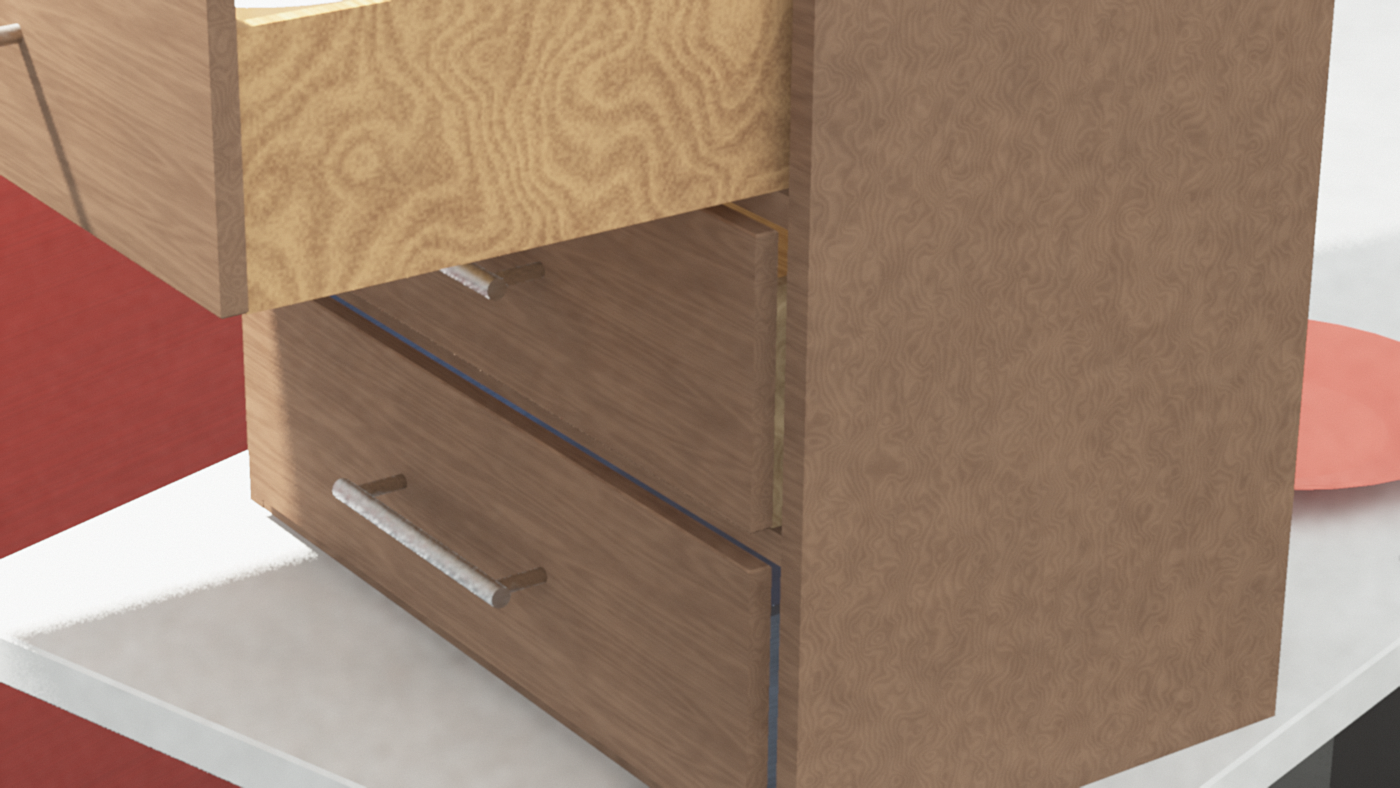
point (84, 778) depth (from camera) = 2.5 m
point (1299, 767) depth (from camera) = 3.5 m
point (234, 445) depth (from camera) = 2.6 m
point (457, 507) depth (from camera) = 1.8 m
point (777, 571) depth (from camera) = 1.9 m
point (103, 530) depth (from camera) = 1.9 m
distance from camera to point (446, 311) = 1.7 m
